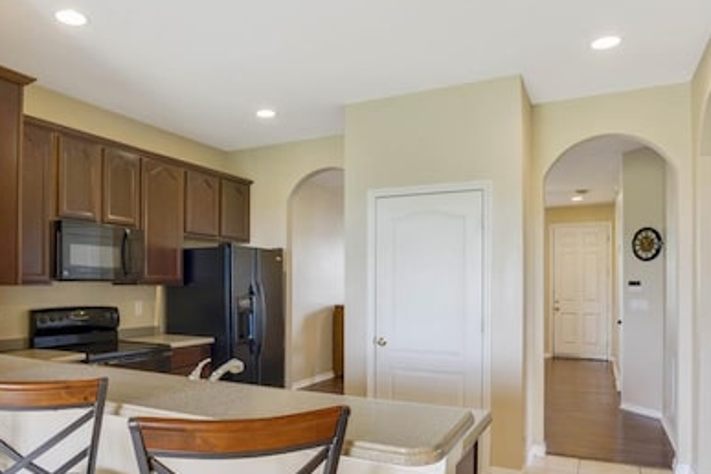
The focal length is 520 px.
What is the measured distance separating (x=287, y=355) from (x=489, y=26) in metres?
3.46

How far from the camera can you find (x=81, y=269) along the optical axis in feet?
11.5

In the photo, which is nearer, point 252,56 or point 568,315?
point 252,56

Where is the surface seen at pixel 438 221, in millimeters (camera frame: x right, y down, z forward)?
(574, -95, 3844)

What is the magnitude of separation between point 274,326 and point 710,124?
3543 mm

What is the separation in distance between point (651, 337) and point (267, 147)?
4.32 meters

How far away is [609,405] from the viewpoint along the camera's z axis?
5.82m

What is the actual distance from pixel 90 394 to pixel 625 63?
3.61m

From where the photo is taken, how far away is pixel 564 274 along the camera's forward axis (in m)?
9.46

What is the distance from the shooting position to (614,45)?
3307 millimetres

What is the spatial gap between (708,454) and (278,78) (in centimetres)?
371

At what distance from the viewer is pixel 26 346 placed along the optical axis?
3411 millimetres

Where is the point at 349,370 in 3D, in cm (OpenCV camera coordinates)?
(-5, 105, 400)

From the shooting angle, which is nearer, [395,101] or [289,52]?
[289,52]

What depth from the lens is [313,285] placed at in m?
6.87

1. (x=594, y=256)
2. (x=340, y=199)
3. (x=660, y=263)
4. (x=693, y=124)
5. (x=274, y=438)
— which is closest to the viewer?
(x=274, y=438)

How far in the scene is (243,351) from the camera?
14.6 feet

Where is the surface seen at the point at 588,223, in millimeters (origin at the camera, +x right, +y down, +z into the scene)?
(3910, -182, 9395)

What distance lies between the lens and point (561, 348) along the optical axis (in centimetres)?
945

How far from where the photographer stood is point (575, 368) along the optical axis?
829 cm

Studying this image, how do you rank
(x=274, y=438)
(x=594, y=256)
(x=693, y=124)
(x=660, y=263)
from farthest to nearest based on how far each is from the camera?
(x=594, y=256) > (x=660, y=263) > (x=693, y=124) > (x=274, y=438)

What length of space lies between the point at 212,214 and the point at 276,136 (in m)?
0.98

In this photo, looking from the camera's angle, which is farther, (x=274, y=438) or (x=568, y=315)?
(x=568, y=315)
